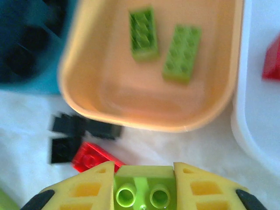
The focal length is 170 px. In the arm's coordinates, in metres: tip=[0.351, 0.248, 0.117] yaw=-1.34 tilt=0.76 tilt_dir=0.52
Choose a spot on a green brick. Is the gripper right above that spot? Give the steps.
Green brick: at (142, 174)
Where the gripper would land: (141, 171)
Gap right in the image ~ 0.005 m
Gap up in the image ~ 0.001 m
Image right, in the arm's axes = (cos(yaw), sin(yaw)) = (cos(-1.34), sin(-1.34)) = (0.229, -0.973)
Image up, in the arm's axes = (-sin(yaw), cos(yaw)) = (0.973, 0.229)
Move = gap right * image right + gap up * image up = 0.005 * (0.229, -0.973) + 0.001 * (0.973, 0.229) = (0.002, -0.005) m
Goal = tip + move = (0.351, 0.248) + (0.002, -0.005) = (0.353, 0.243) m
Distance to move = sqrt(0.002**2 + (-0.005)**2) = 0.005 m
Lined up (within 0.02 m)? 0.005 < 0.02, so yes
